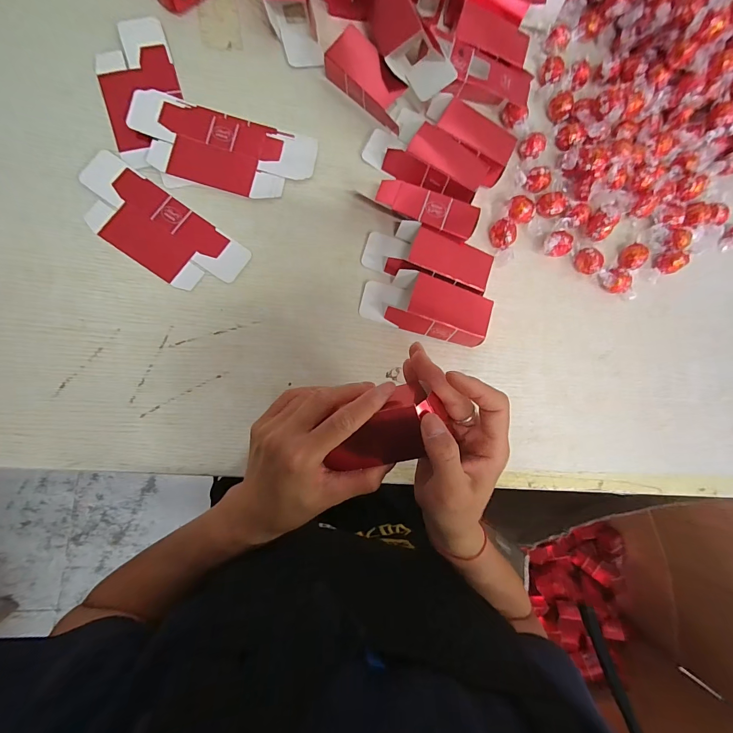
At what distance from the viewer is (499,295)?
0.420 metres

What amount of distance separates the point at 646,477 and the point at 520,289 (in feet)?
0.926

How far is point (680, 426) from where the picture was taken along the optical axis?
0.447 metres

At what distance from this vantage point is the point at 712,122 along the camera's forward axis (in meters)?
0.453

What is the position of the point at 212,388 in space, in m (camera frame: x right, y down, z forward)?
(-0.162, 0.023, 0.365)

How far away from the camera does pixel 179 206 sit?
0.376m

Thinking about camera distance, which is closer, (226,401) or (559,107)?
(226,401)

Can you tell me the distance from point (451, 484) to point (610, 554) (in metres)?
1.042

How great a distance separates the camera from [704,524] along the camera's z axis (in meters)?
0.727

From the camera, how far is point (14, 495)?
1036 millimetres

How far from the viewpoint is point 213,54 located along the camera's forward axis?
1.305ft

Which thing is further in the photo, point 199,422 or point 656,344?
point 656,344

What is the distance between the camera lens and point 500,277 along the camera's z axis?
42.0 cm

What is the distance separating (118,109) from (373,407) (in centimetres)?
42.4

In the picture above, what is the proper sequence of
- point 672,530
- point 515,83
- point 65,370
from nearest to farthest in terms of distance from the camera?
point 65,370, point 515,83, point 672,530

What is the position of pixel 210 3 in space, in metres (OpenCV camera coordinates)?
(-0.180, -0.421, 0.402)

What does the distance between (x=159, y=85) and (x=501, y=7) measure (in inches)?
16.14

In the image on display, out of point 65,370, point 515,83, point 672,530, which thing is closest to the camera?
point 65,370

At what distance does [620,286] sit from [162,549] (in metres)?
0.573

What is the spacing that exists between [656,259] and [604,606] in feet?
2.981

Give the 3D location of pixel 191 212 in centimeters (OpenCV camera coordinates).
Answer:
(-19.0, -16.8, 37.8)

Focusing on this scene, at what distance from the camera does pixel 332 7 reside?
1.375 ft

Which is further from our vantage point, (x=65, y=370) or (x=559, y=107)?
(x=559, y=107)
